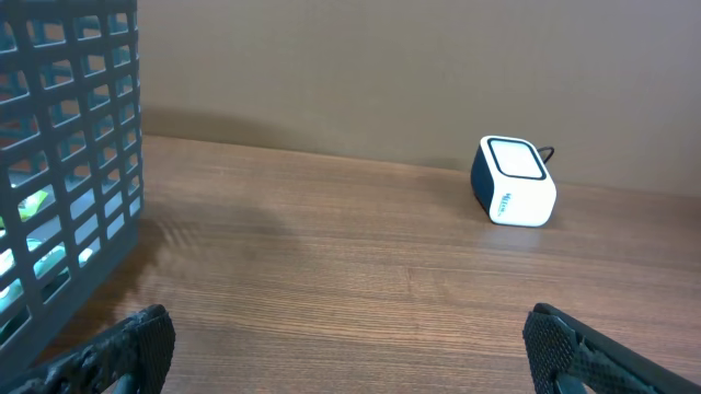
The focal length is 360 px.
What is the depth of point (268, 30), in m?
0.54
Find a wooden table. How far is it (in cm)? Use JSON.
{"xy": [328, 263], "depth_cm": 37.8}
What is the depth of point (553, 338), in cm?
8.2
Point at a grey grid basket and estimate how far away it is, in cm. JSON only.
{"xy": [76, 164], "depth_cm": 24.3}
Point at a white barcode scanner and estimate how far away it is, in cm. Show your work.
Position in the image: (513, 180)
Edges: (472, 177), (554, 185)
Size in pixels = √((554 − 472)² + (185 − 177)²) = 82 px
True size ≈ 11.4 cm
Distance from the camera = focal length × true size ÷ size in pixels = 360 × 11.4 ÷ 82 = 50.0 cm
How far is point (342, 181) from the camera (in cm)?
54.8
